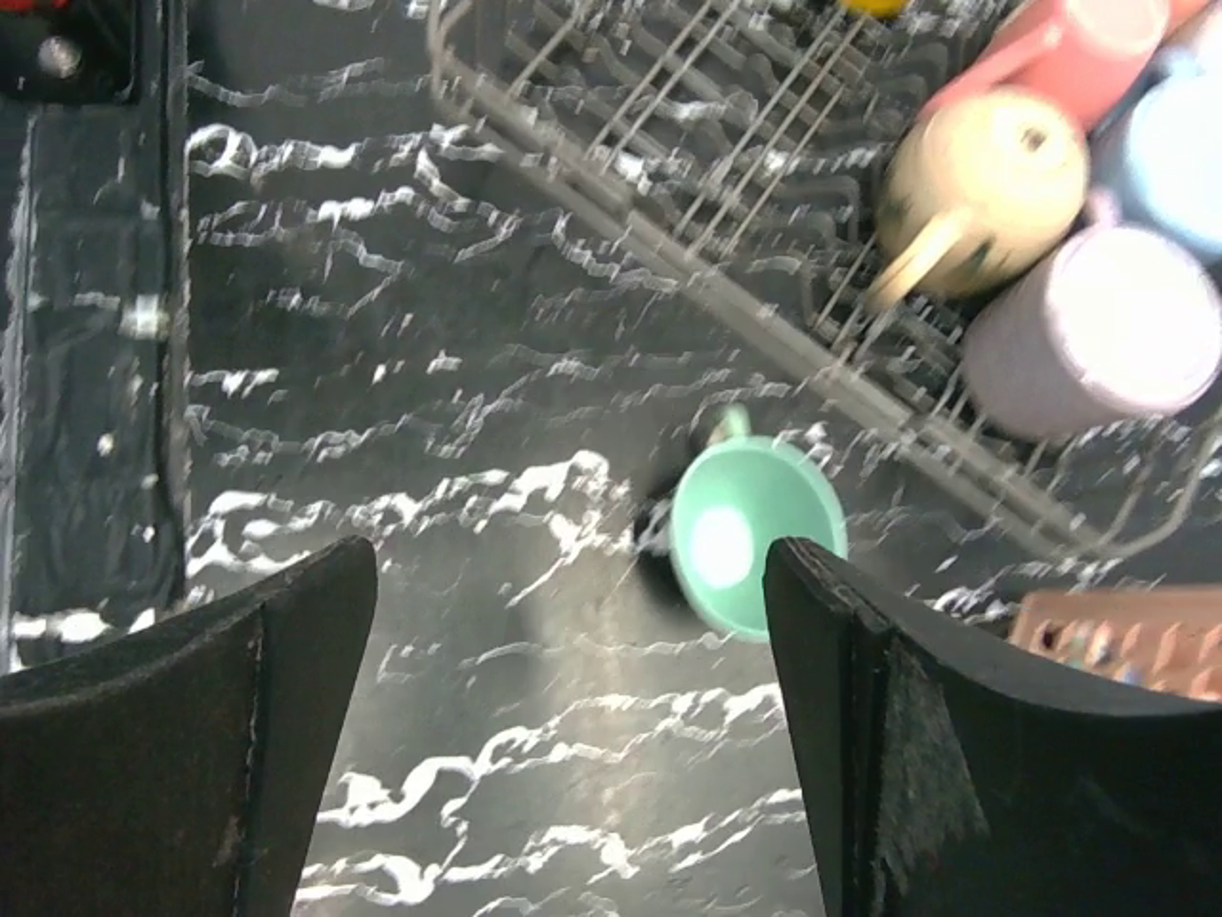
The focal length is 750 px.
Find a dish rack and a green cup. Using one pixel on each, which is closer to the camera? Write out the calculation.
Dish rack: at (718, 134), depth: about 46.3 cm
Green cup: at (753, 491), depth: about 39.5 cm
Comparison: 39.5 < 46.3
Closer: green cup
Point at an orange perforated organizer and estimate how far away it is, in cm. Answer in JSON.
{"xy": [1152, 639], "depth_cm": 34.6}
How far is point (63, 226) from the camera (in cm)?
39.0
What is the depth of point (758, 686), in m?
0.406
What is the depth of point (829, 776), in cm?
11.2
